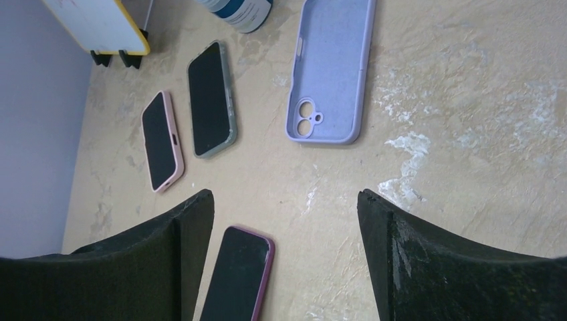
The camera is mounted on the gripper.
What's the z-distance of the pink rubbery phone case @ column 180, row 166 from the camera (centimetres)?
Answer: 39.7
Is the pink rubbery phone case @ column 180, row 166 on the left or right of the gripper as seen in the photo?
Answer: left
